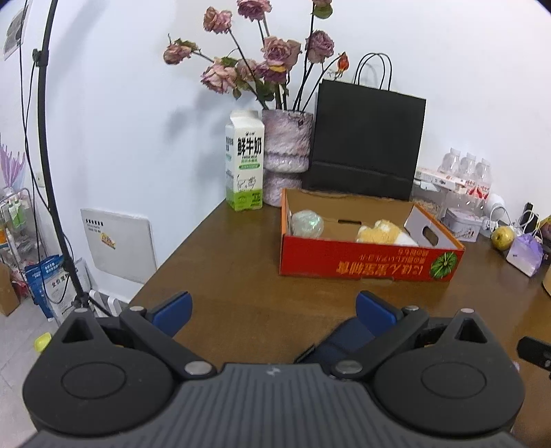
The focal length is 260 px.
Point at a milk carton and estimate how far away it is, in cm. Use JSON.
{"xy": [245, 128], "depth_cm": 52.6}
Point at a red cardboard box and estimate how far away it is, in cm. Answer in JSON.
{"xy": [335, 254], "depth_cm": 36.5}
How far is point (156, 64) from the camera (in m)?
0.623
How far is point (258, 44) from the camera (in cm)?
56.4
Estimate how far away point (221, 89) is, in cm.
43.9
